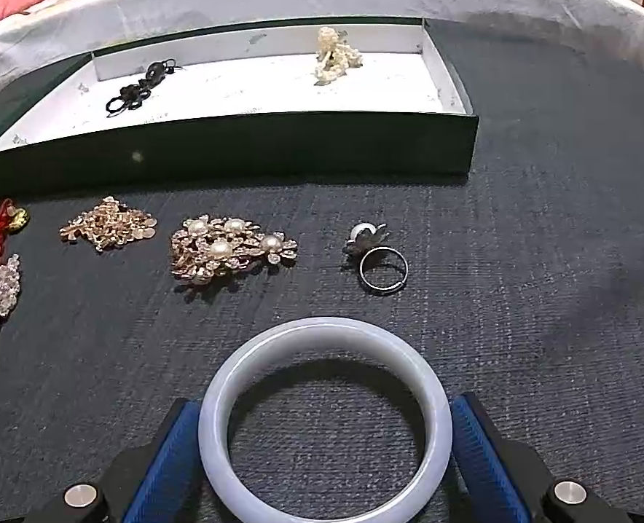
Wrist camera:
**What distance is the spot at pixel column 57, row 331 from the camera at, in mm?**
165mm

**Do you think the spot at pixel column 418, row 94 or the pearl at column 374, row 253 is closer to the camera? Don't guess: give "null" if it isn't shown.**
the pearl at column 374, row 253

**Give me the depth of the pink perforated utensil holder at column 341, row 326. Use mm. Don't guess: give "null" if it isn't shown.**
null

